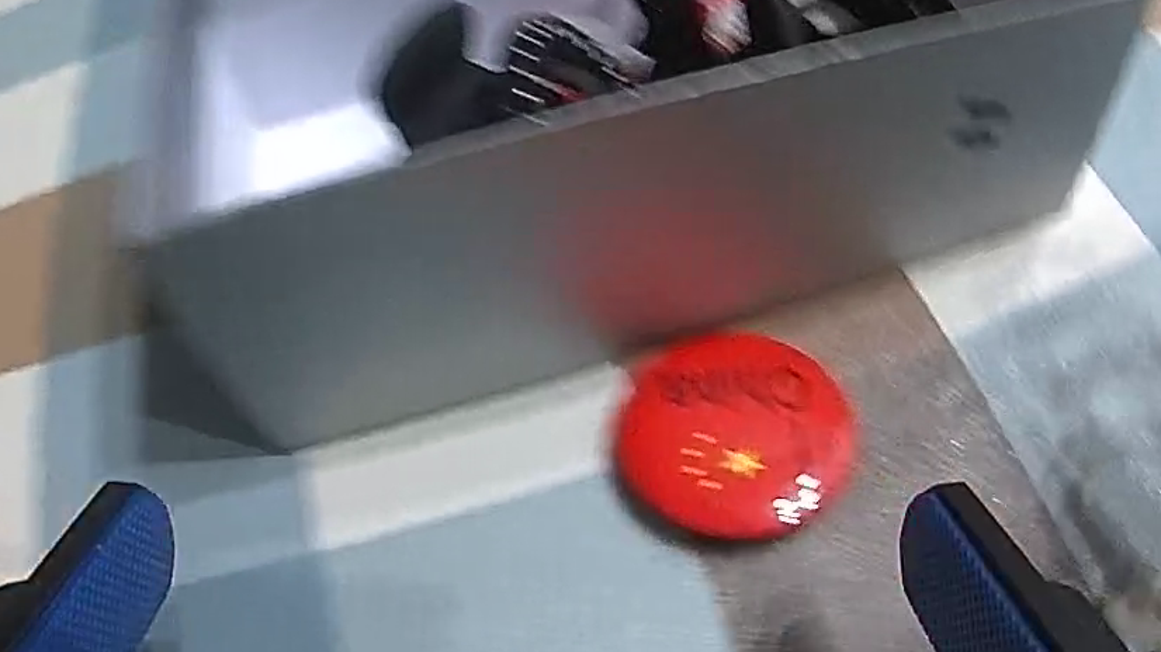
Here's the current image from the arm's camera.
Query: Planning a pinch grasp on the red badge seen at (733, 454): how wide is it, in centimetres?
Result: I'd estimate 4.4 centimetres.
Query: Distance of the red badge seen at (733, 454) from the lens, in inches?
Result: I'd say 5.6 inches.
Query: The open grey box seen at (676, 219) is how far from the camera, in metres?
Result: 0.136 metres.
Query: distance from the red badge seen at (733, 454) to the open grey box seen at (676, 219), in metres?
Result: I get 0.041 metres.
